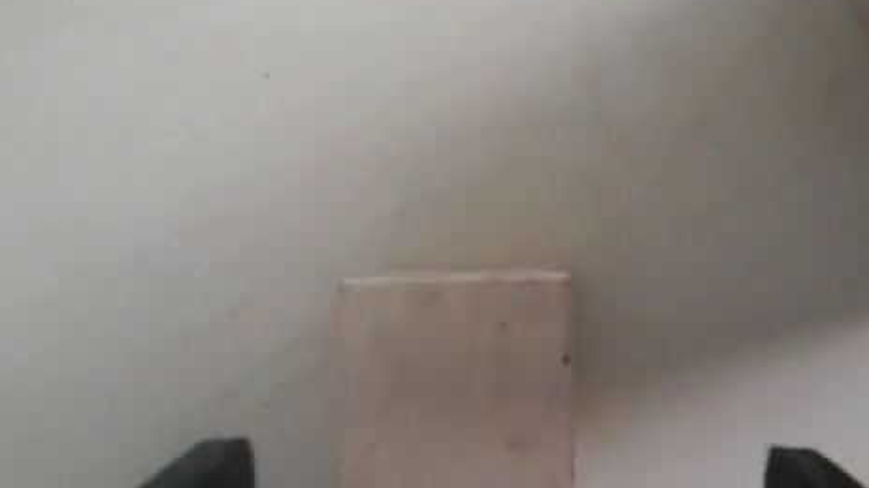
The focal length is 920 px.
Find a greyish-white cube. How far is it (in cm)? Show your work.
Pixel: (459, 358)
Endpoints: (346, 397), (572, 395)
Span in pixels = √((572 - 346)² + (397 - 395)²) = 226 px
Actual span ≈ 3.7 cm
Distance from the camera = focal length × actual span / span in pixels = 920 × 3.7 / 226 = 15.1 cm
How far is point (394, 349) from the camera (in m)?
0.151
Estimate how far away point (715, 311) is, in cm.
18.6
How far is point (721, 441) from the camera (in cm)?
18.7
